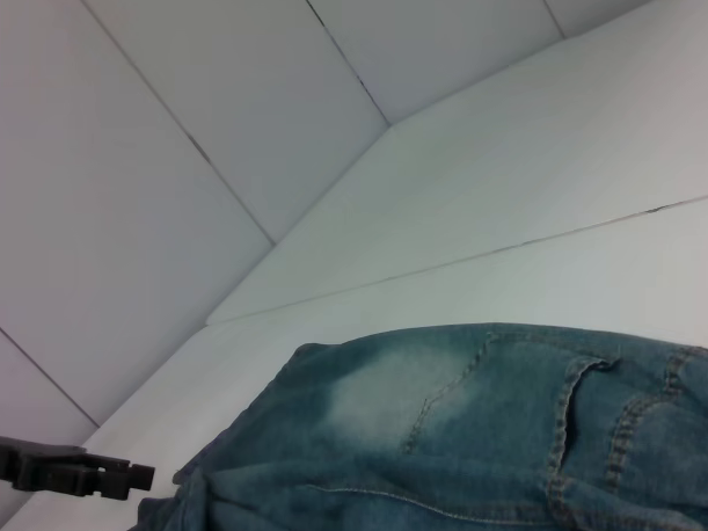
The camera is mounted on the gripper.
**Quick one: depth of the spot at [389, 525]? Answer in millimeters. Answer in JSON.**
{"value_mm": 340}

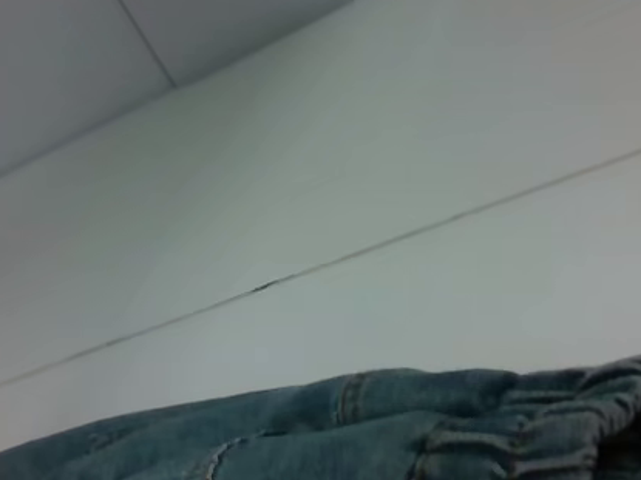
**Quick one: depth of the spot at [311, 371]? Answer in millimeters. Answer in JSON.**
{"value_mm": 423}

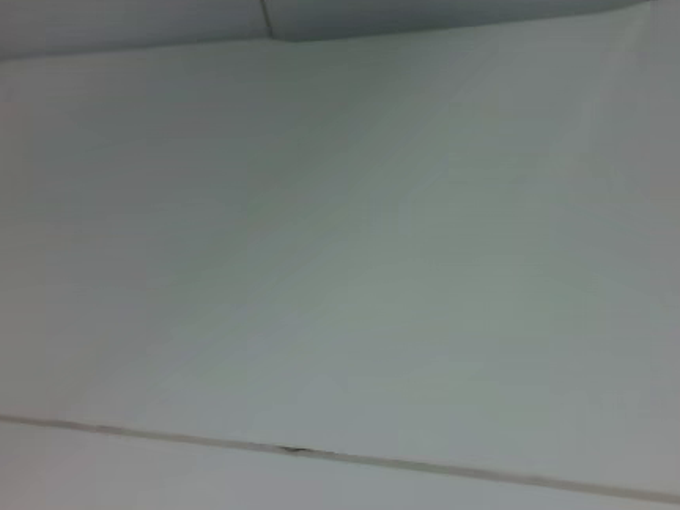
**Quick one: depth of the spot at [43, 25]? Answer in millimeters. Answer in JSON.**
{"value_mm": 1108}

